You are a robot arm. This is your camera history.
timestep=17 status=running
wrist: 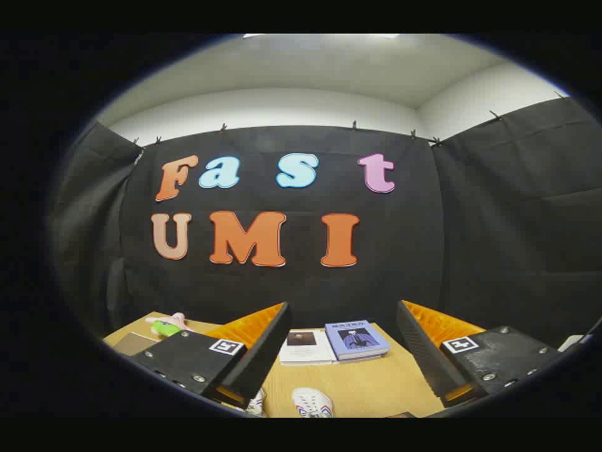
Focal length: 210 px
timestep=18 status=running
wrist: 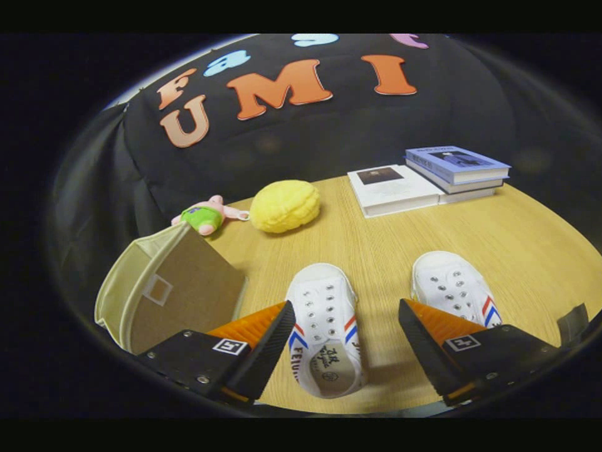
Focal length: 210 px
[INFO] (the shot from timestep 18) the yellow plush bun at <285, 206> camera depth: 38.6 cm
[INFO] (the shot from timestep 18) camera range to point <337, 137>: 68.4 cm
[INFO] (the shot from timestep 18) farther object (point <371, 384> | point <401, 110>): Point <401, 110>
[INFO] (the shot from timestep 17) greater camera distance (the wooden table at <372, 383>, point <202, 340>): The wooden table at <372, 383>
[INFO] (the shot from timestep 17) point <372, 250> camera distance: 89.7 cm
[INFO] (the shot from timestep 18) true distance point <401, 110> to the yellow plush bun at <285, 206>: 61.3 cm
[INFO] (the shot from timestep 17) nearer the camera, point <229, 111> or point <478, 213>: Point <478, 213>
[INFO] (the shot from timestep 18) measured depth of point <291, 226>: 41.0 cm
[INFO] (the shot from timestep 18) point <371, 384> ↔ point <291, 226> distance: 33.7 cm
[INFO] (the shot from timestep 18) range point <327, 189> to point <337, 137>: 26.9 cm
